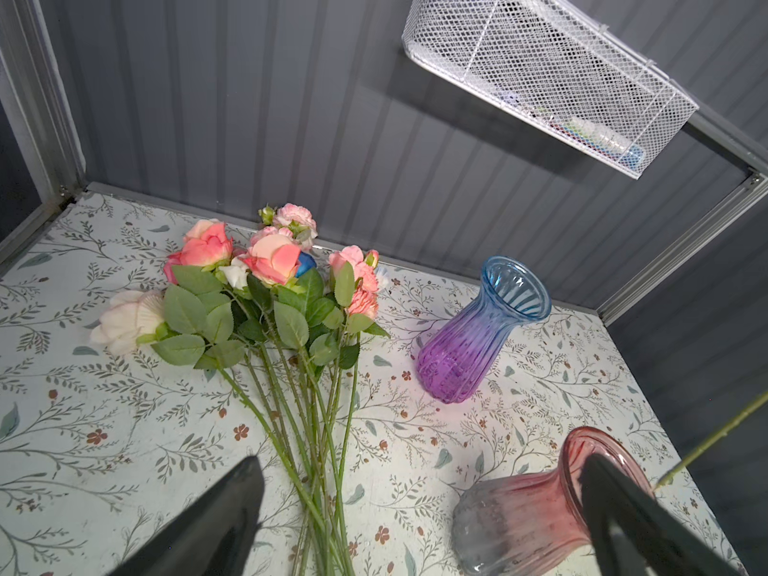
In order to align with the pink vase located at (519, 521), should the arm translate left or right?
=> right
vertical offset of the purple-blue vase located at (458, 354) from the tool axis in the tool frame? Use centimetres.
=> down by 19
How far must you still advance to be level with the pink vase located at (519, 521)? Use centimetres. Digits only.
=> 12
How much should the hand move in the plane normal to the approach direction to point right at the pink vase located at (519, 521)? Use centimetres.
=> right by 10, down by 24
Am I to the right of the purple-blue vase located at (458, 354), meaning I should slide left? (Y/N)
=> N
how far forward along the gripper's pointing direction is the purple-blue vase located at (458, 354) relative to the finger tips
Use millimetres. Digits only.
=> 302
